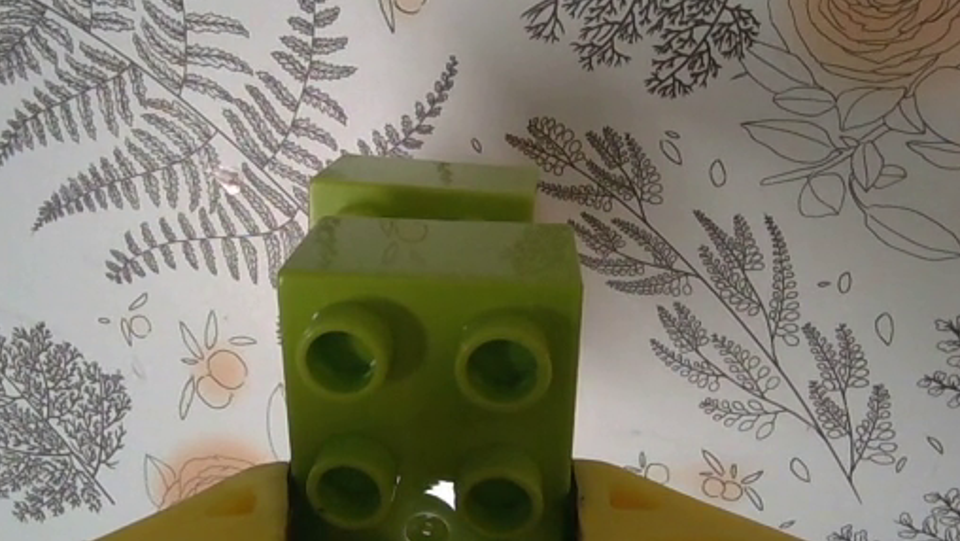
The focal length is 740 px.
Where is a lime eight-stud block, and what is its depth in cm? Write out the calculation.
Position in the image: (429, 331)
Opposite edges: (290, 417), (571, 417)
Apparent span = 571 − 290 = 281 px
Physical span ≈ 3.1 cm
Distance from the camera = focal length × physical span / apparent span = 740 × 3.1 / 281 = 8.2 cm
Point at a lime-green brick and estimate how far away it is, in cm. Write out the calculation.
Position in the image: (363, 186)
Opposite edges: (310, 188), (535, 188)
Apparent span = 535 − 310 = 225 px
Physical span ≈ 3.1 cm
Distance from the camera = focal length × physical span / apparent span = 740 × 3.1 / 225 = 10.2 cm
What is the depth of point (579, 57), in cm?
14.7
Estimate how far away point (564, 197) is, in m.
0.16
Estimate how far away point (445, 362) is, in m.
0.08
